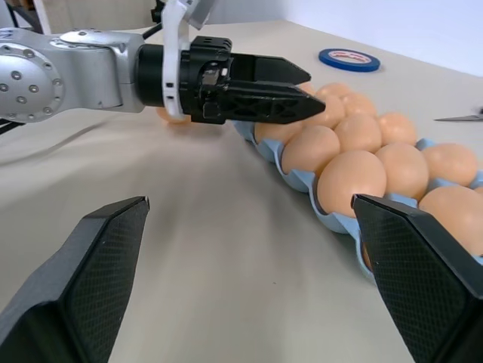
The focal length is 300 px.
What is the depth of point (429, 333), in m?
0.065
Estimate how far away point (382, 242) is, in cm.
8.5
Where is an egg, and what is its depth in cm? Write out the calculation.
Pixel: (356, 172)
Endpoints: (321, 206), (380, 160)
Span in pixels = sqrt((380 - 321)^2 + (206 - 160)^2) = 75 px
Real span: about 5.1 cm
Distance from the camera = focal length * real span / span in pixels = 300 * 5.1 / 75 = 20.4 cm
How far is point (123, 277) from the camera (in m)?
0.080
